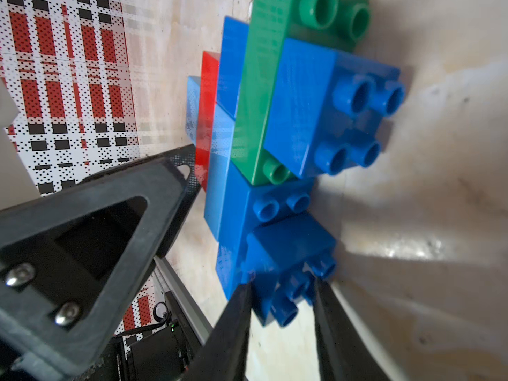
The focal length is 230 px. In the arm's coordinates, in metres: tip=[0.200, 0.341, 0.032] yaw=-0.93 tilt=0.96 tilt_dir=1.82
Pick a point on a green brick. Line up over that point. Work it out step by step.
Green brick: at (304, 8)
Spot straight below the gripper: (281, 302)
Gap right in the image ≈ 0.020 m
Gap up in the image ≈ 0.094 m
Image right, in the arm's axes = (cos(yaw), sin(yaw)) = (cos(-0.93), sin(-0.93)) = (0.598, -0.802)
Image up, in the arm's axes = (-sin(yaw), cos(yaw)) = (0.802, 0.598)
Move = gap right × image right + gap up × image up = 0.020 × (0.598, -0.802) + 0.094 × (0.802, 0.598) = (0.087, 0.040) m
Target = tip + move = (0.200, 0.341) + (0.087, 0.040) = (0.287, 0.381) m
Distance to move = √(0.087² + 0.040²) = 0.096 m
Lined up before moving (within 0.02 m)? 0.096 ≥ 0.02, so no
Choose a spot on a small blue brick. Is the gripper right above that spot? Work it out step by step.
Small blue brick: at (253, 205)
Spot straight below the gripper: (281, 302)
Gap right in the image ≈ -0.005 m
Gap up in the image ≈ 0.039 m
Image right, in the arm's axes = (cos(yaw), sin(yaw)) = (cos(-0.93), sin(-0.93)) = (0.598, -0.802)
Image up, in the arm's axes = (-sin(yaw), cos(yaw)) = (0.802, 0.598)
Move = gap right × image right + gap up × image up = -0.005 × (0.598, -0.802) + 0.039 × (0.802, 0.598) = (0.028, 0.027) m
Target = tip + move = (0.200, 0.341) + (0.028, 0.027) = (0.228, 0.368) m
Distance to move = √(0.028² + 0.027²) = 0.039 m
Lined up (within 0.02 m)? 0.039 ≥ 0.02, so no
